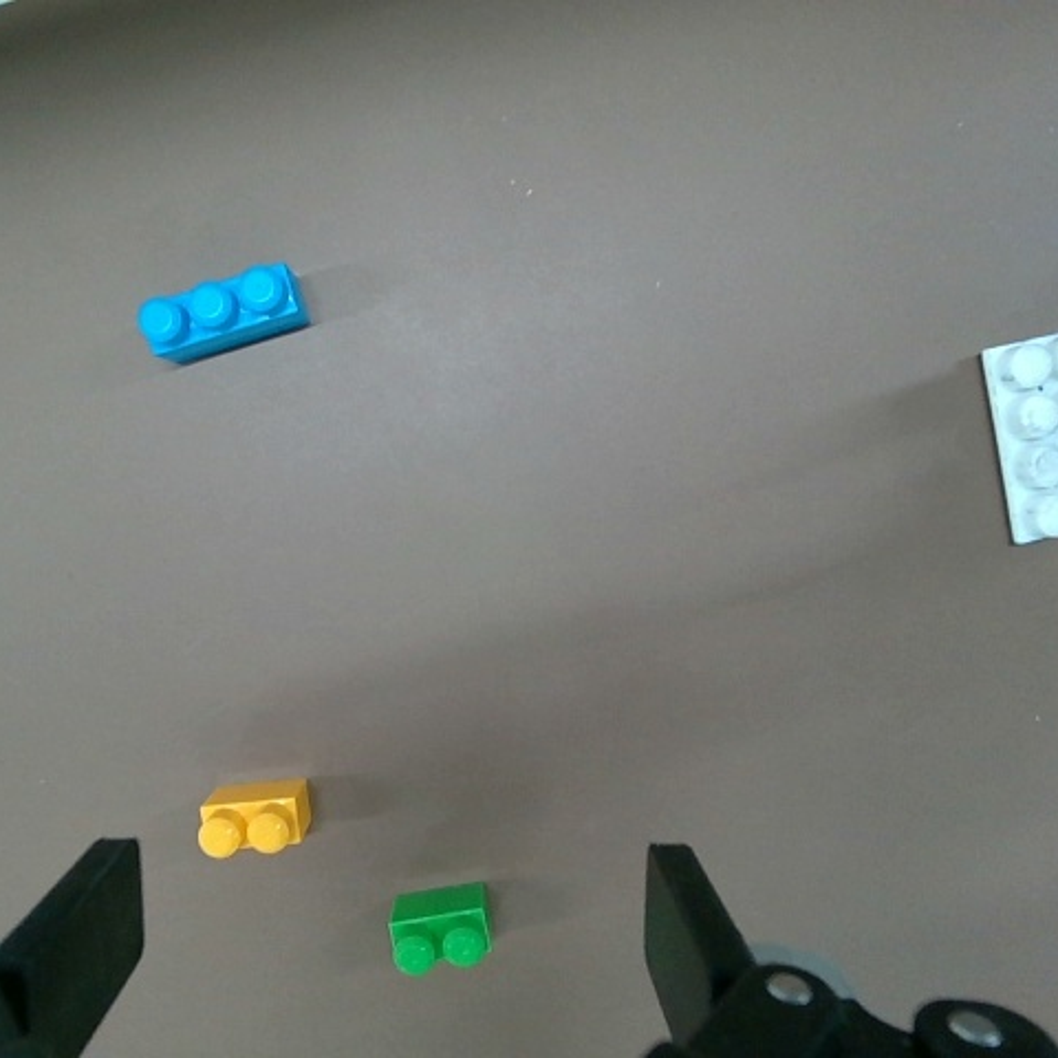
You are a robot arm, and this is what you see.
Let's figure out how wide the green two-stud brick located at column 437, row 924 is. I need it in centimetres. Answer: 6.3
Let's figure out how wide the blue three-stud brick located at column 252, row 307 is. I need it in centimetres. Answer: 4.5
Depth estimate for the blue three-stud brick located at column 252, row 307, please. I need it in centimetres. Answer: 51.9
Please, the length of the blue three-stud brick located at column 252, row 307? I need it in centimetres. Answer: 9.6
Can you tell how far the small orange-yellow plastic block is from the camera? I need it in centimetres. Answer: 53.0
